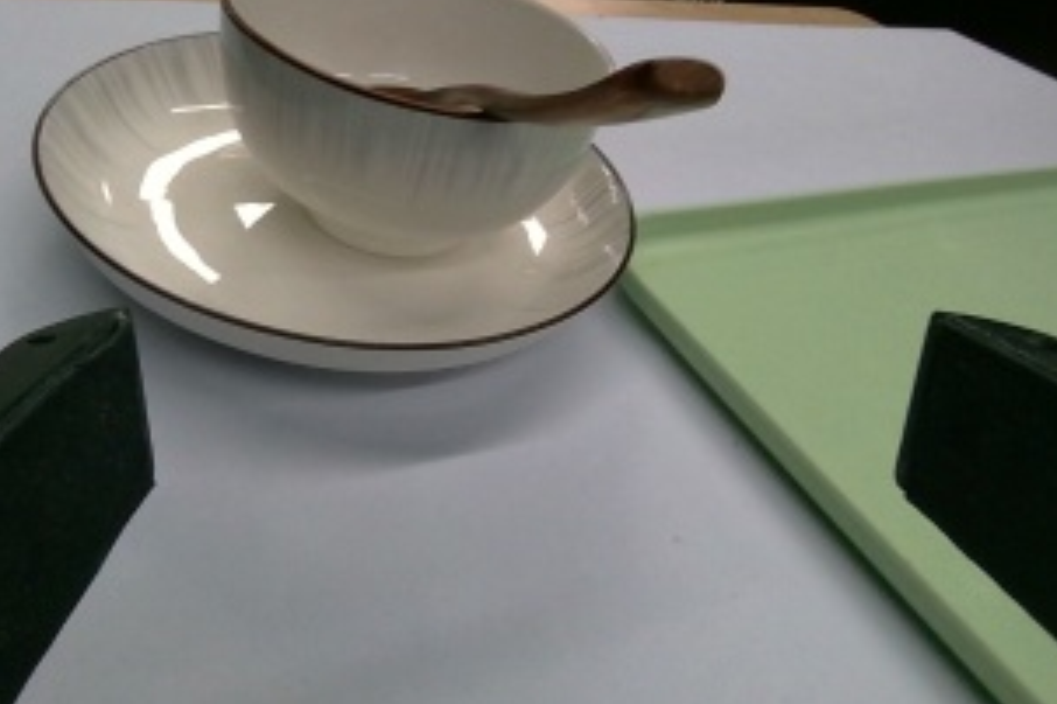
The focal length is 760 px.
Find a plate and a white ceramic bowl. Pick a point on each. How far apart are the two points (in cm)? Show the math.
Plate: at (162, 197), depth ≈ 24.5 cm
White ceramic bowl: at (411, 176), depth ≈ 19.0 cm
Gap across the image ≈ 8.3 cm
Depth gap = 24.5 - 19.0 = 5.5 cm
Distance = sqrt(gap across the image^2 + depth gap^2) = sqrt(8.3^2 + 5.5^2) = 10.0 cm
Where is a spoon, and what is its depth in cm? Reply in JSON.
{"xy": [663, 85], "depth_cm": 11.2}
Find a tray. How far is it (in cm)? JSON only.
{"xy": [792, 288], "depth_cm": 28.7}
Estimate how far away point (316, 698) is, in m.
0.148
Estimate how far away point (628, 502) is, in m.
0.198
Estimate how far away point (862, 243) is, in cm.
32.4
